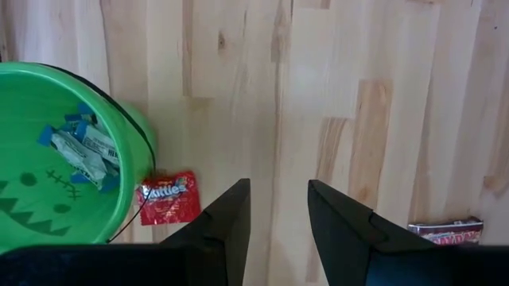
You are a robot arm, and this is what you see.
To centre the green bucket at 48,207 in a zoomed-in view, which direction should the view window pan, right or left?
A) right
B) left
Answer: B
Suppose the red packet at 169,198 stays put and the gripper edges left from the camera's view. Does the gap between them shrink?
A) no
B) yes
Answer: B
